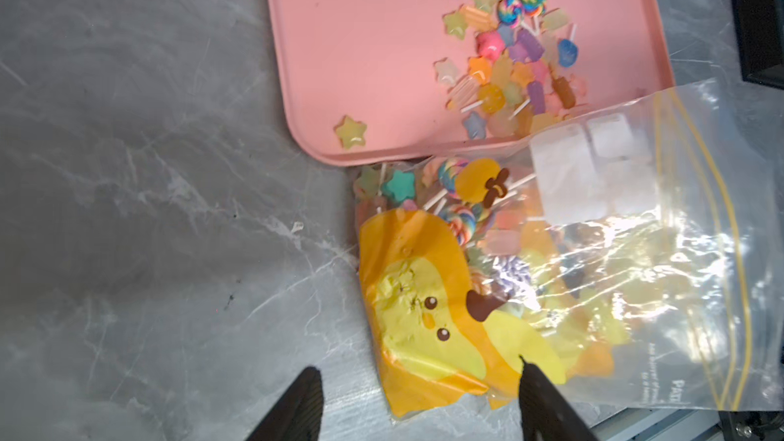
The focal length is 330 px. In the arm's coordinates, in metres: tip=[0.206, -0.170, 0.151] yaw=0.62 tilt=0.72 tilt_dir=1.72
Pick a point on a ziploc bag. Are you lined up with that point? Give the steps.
Ziploc bag: pixel (583, 250)
Where the gripper would land if lowered vertically: (346, 308)
Offset right in the image ≈ 0.104 m
Offset up in the image ≈ 0.035 m
Image right, in the arm's axes = (cos(yaw), sin(yaw)) = (cos(0.62), sin(0.62)) = (0.814, 0.581)
Image up, in the arm's axes = (-sin(yaw), cos(yaw)) = (-0.581, 0.814)
Move = offset right · image right + offset up · image up = 0.104 · (0.814, 0.581) + 0.035 · (-0.581, 0.814) = (0.064, 0.089) m
Target = tip + move = (0.206, -0.170) + (0.064, 0.089) = (0.270, -0.081) m
Length of the move = √(0.064² + 0.089²) = 0.110 m
Lined up (within 0.02 m)? 0.110 ≥ 0.02, so no
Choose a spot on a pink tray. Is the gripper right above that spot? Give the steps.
Pink tray: pixel (359, 10)
Where the gripper would land if lowered vertically: (346, 308)
Offset right in the image ≈ 0.002 m
Offset up in the image ≈ 0.199 m
Image right, in the arm's axes = (cos(yaw), sin(yaw)) = (cos(0.62), sin(0.62)) = (0.814, 0.581)
Image up, in the arm's axes = (-sin(yaw), cos(yaw)) = (-0.581, 0.814)
Move = offset right · image right + offset up · image up = 0.002 · (0.814, 0.581) + 0.199 · (-0.581, 0.814) = (-0.114, 0.163) m
Target = tip + move = (0.206, -0.170) + (-0.114, 0.163) = (0.092, -0.007) m
Length of the move = √((-0.114)² + 0.163²) = 0.199 m
Lined up (within 0.02 m)? 0.199 ≥ 0.02, so no
